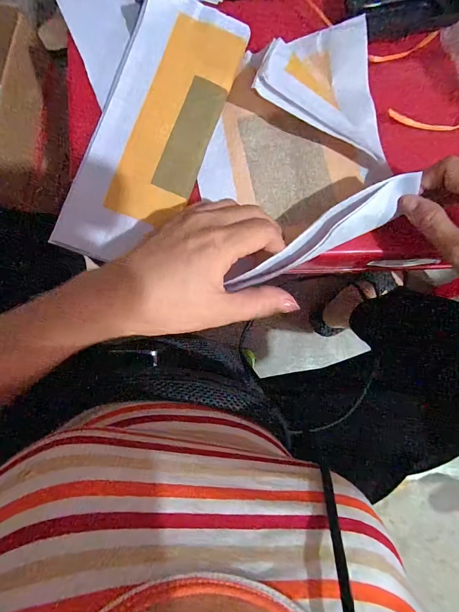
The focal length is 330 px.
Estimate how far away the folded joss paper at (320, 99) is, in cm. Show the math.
Edges: (363, 16), (364, 153)
True span ≈ 12.0 cm
Span in the image = √((364 − 363)² + (153 − 16)²) = 137 px
Depth = focal length × true span ÷ span in the image = 330 × 12.0 ÷ 137 = 28.9 cm
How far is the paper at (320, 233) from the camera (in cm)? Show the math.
Edges: (225, 282), (421, 183)
True span ≈ 17.1 cm
Span in the image = √((421 − 225)² + (282 − 183)²) = 220 px
Depth = focal length × true span ÷ span in the image = 330 × 17.1 ÷ 220 = 25.7 cm
